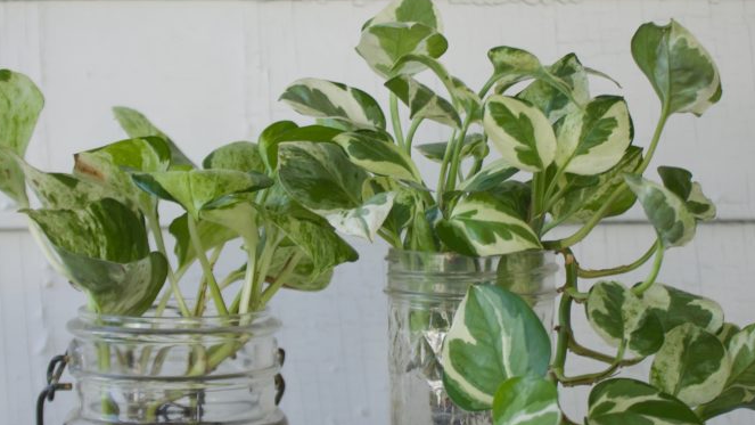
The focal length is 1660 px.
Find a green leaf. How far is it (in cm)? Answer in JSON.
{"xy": [104, 254], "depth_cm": 72.8}
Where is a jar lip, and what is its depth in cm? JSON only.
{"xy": [171, 324], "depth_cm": 75.8}
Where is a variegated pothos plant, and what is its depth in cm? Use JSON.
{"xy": [546, 202], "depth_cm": 71.8}
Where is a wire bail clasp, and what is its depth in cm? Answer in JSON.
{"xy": [49, 397], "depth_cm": 82.0}
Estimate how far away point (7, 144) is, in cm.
74.6
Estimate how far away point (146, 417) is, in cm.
76.9
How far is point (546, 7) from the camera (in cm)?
92.3
